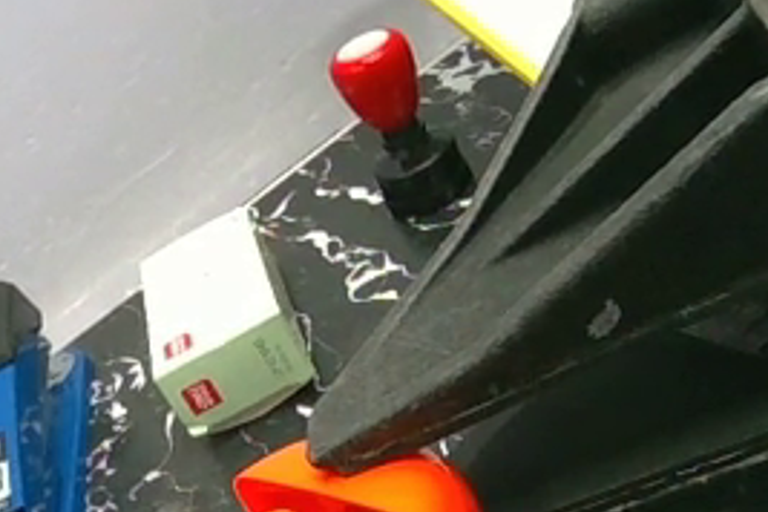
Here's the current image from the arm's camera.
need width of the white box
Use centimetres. It measures about 5.7 centimeters.
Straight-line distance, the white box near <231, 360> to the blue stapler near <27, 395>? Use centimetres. They're about 10.0 centimeters apart.
